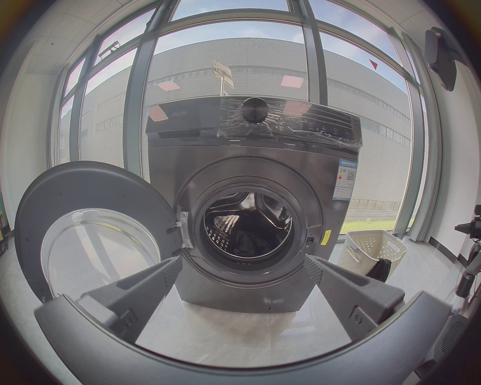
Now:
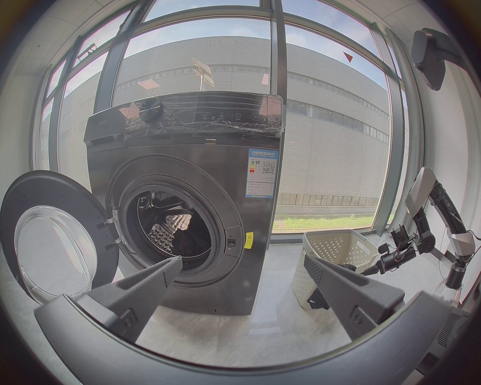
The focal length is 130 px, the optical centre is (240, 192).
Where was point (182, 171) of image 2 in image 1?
[282, 175]
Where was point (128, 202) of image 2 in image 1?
[209, 203]
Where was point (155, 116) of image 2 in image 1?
[264, 117]
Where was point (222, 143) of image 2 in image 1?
[321, 153]
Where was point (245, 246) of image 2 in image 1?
[321, 243]
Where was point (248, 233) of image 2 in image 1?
[327, 231]
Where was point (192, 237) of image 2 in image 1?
[253, 237]
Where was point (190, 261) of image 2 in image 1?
[255, 261]
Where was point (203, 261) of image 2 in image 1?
[277, 260]
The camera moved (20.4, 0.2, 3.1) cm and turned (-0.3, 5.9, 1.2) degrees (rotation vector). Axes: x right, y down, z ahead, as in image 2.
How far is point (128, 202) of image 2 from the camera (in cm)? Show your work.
Match in image 1: (209, 203)
Lens distortion: too large to triangulate
Depth by eye ≈ 30.4 cm
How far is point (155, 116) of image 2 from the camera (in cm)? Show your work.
Match in image 1: (264, 117)
Lens distortion: too large to triangulate
Depth by eye ≈ 23.4 cm
